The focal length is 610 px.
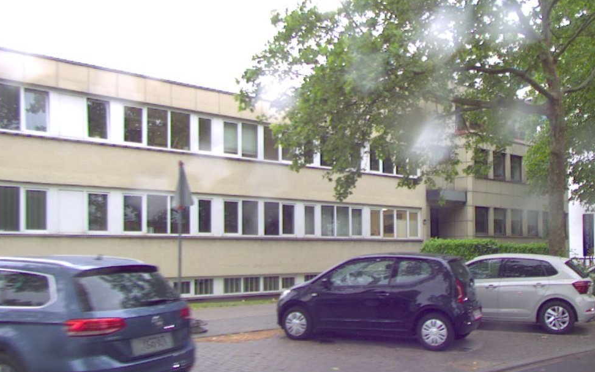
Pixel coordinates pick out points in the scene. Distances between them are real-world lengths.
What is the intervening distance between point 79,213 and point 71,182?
0.94 metres

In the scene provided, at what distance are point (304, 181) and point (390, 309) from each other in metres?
14.9

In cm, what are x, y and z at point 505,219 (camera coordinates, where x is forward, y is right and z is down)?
(3177, 1104, 170)

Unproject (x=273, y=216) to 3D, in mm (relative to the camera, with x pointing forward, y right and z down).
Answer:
(31228, -1201, 1522)

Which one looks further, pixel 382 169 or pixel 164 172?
pixel 382 169

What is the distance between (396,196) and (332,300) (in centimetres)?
1804

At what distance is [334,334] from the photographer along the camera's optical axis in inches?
420

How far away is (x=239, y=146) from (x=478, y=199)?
13.4 meters

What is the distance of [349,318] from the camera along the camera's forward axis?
32.1 feet

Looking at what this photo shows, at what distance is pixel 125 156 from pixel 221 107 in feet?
13.3

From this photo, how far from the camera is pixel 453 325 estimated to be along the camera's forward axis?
29.6 ft

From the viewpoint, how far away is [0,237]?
56.6ft

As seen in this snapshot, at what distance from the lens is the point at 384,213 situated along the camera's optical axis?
30.6 metres

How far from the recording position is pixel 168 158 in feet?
67.8

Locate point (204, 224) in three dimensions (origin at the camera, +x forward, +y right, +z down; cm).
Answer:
(2644, -400, 161)

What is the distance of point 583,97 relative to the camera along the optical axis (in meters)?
19.6

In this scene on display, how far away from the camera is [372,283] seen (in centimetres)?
972

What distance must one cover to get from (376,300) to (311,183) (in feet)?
49.1

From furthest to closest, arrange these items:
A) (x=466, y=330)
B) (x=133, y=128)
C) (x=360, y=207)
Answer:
(x=360, y=207), (x=133, y=128), (x=466, y=330)

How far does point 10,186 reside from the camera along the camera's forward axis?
17.5m

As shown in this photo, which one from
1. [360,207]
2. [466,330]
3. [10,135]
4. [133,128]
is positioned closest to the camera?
[466,330]

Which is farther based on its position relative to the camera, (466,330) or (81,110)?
(81,110)

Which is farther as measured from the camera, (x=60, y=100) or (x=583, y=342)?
(x=60, y=100)
